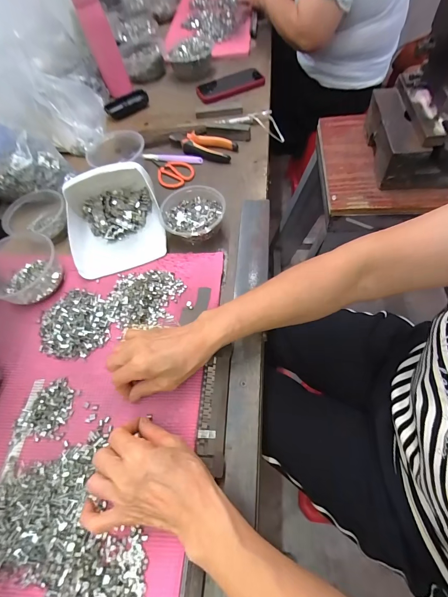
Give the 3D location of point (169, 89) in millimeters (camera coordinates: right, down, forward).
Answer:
(-138, -536, 741)

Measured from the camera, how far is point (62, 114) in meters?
0.652

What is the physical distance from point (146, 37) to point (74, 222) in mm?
693

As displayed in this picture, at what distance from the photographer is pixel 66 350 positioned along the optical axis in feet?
1.374

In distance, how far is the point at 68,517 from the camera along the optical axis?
1.068 ft

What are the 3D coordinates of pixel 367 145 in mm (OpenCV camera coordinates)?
(305, -326, 607)

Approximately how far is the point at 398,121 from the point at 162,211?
0.463 m

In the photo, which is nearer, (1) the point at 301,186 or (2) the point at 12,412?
(2) the point at 12,412

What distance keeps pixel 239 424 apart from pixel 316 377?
25.7cm

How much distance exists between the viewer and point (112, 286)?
0.470 m

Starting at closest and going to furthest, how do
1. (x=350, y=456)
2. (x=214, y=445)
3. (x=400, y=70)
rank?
(x=214, y=445) < (x=350, y=456) < (x=400, y=70)

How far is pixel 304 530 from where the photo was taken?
0.853m

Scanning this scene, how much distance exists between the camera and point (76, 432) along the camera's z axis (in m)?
0.372

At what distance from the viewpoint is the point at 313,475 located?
464 mm

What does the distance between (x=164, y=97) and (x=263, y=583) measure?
887 millimetres

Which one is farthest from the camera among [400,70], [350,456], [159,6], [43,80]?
[400,70]

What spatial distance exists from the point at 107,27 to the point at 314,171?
0.600 meters

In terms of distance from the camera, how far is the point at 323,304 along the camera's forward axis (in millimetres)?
360

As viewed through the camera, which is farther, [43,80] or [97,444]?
[43,80]

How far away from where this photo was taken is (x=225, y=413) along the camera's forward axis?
1.182 ft

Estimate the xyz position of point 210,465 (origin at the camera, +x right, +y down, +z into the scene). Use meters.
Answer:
(-0.014, 0.181, 0.330)

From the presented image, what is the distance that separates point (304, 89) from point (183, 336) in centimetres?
110.6

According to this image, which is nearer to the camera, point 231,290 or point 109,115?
point 231,290
